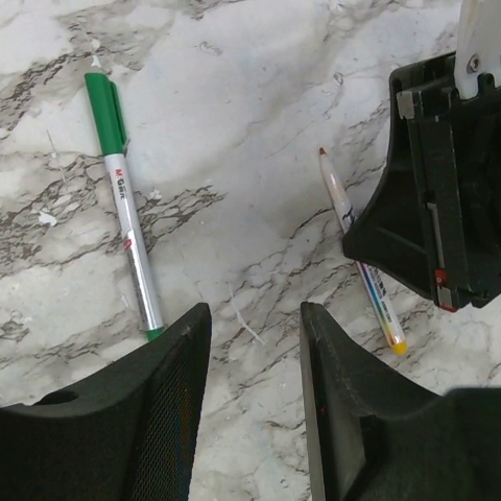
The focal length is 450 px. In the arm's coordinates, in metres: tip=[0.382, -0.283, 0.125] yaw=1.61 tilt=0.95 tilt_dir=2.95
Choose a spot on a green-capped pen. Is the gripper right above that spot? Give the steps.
Green-capped pen: at (99, 86)
Where the gripper would land: (205, 297)
Offset right in the image ≈ -0.056 m
Offset up in the image ≈ 0.107 m
Image right, in the arm's axes = (cos(yaw), sin(yaw)) = (cos(1.61), sin(1.61)) = (-0.039, 0.999)
Image up, in the arm's axes = (-sin(yaw), cos(yaw)) = (-0.999, -0.039)
Move = offset right × image right + offset up × image up = -0.056 × (-0.039, 0.999) + 0.107 × (-0.999, -0.039) = (-0.105, -0.060) m
Goal = tip + move = (0.382, -0.283) + (-0.105, -0.060) = (0.277, -0.343) m
Length of the move = √((-0.105)² + (-0.060)²) = 0.121 m
Lined up (within 0.02 m)? 0.121 ≥ 0.02, so no
